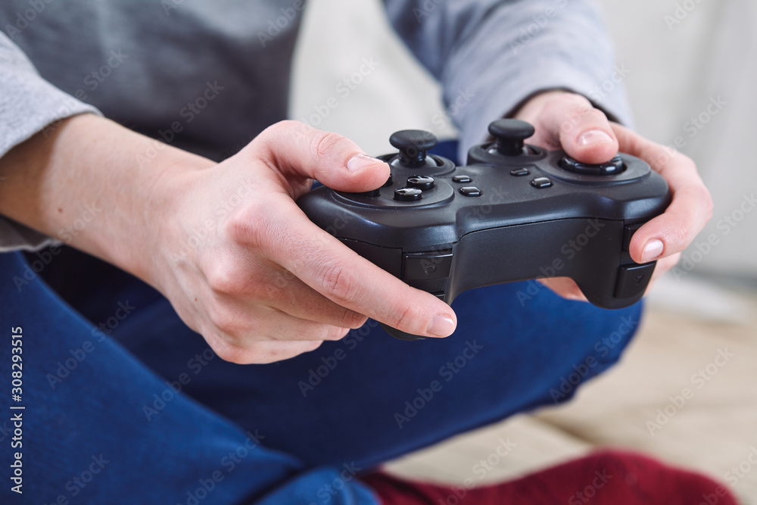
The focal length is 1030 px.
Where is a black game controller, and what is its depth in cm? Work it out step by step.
Pixel: (500, 216)
Endpoints: (300, 207), (658, 213)
Size in pixels = √((658 - 300)² + (213 - 207)²) = 358 px
Real size ≈ 14.8 cm
Depth = focal length · real size / size in pixels = 1030 · 14.8 / 358 = 42.6 cm
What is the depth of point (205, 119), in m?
0.606
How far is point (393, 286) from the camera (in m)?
0.383
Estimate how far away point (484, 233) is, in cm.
40.9
